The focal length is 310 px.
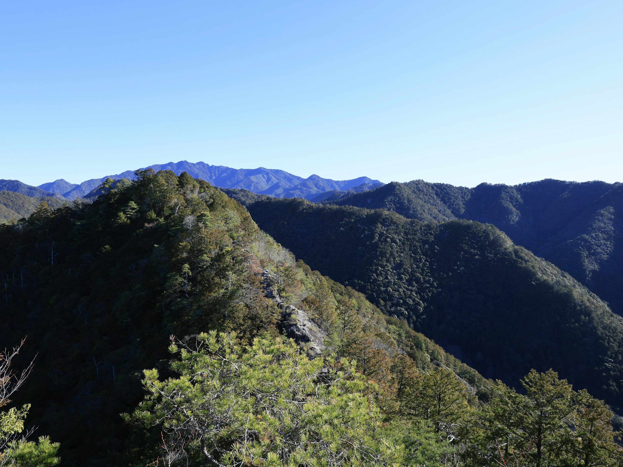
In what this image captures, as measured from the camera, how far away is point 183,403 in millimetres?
11448

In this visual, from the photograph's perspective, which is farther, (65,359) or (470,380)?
(470,380)

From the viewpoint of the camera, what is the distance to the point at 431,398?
1086 inches

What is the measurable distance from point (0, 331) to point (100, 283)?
54.1ft

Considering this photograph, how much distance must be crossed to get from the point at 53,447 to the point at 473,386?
85.1 m

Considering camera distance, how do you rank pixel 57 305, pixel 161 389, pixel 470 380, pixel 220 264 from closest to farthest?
pixel 161 389
pixel 220 264
pixel 57 305
pixel 470 380

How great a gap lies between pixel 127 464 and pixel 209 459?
8.95 metres

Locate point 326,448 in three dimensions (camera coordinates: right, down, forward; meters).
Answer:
(0.51, 7.16, 10.13)

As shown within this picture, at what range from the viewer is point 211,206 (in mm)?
51505

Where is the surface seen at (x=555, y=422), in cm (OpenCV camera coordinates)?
(1498, 1161, 1833)

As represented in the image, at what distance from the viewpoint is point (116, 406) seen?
2278 centimetres

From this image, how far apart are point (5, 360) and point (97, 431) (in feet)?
25.2

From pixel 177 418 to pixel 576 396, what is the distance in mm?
23297

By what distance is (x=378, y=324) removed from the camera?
7573 cm

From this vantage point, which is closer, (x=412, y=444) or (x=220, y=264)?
(x=412, y=444)

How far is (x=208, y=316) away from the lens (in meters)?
25.6

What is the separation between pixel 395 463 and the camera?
390 inches

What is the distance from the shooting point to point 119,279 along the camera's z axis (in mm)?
38676

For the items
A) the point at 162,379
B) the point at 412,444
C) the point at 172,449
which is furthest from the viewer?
the point at 162,379

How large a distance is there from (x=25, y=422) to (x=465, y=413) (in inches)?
1494

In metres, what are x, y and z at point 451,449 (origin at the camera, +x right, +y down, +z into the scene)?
(7.93, 12.26, 17.07)

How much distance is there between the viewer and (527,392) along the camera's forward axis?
2055 centimetres

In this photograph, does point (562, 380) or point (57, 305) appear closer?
point (562, 380)
